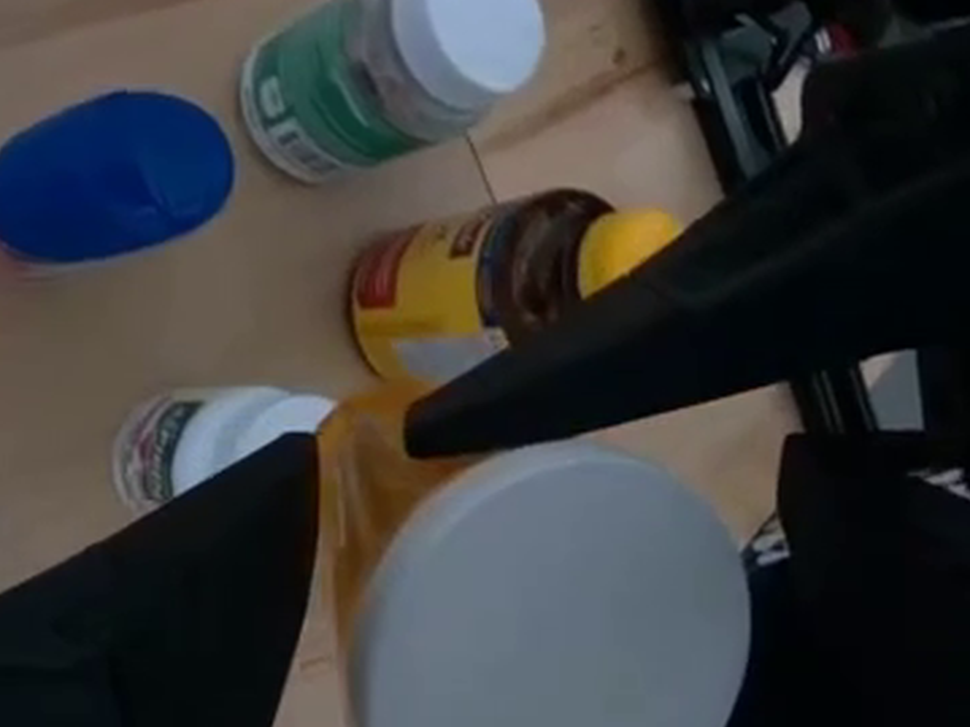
If you pan a magnifier downward starting at the photo's top edge, which of the blue cap located at (x=104, y=182) or the white cap located at (x=468, y=17) does it pass over first?
[A] the blue cap
[B] the white cap
Answer: B
From the camera's viewpoint, would 'go right of the white cap located at (x=468, y=17)' be a good hint for finding the blue cap located at (x=104, y=182)?
[A] yes
[B] no
Answer: B
If a scanner bar swept this photo starting at its right side, which would it pass over later, the blue cap located at (x=104, y=182) or the white cap located at (x=468, y=17)?
[A] the blue cap
[B] the white cap
Answer: A
Working up from the photo's lower edge, would the white cap located at (x=468, y=17) be met sooner than the blue cap located at (x=104, y=182)?
[A] no
[B] yes
Answer: A
